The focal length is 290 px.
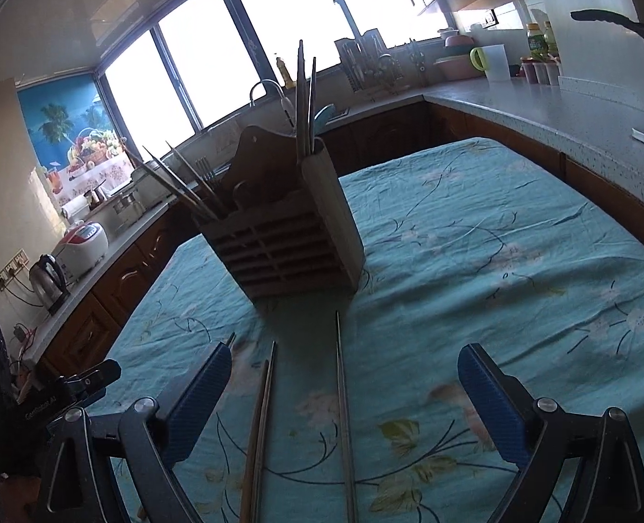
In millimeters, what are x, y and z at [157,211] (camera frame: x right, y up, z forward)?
(-937, 279, 1436)

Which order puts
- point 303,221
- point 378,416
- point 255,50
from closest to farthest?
point 378,416, point 303,221, point 255,50

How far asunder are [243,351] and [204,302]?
0.513 feet

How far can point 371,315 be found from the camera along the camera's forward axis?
25.2 cm

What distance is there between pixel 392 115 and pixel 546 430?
1.269 m

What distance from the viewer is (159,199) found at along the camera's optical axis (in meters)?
1.702

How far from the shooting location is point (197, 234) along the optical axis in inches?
60.45

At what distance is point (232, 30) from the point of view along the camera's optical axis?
4.849ft

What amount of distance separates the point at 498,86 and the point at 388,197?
759mm

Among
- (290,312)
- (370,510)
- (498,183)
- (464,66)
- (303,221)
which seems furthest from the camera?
(464,66)

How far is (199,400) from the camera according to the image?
0.272 ft

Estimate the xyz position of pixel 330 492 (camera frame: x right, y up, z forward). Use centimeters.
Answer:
(0.2, -14.3, 13.7)

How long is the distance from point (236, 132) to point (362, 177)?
4.945 ft

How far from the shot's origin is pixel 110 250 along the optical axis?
119.3 cm

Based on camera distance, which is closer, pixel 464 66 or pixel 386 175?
pixel 386 175

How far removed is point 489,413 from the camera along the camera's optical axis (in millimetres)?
74

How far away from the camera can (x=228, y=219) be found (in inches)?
10.91

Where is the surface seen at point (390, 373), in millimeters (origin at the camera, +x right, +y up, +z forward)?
(49, -82, 195)

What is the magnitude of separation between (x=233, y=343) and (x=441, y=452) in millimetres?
236

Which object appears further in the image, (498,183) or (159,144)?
(159,144)

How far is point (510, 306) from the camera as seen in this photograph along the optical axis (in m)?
0.189

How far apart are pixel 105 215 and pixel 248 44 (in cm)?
148.6
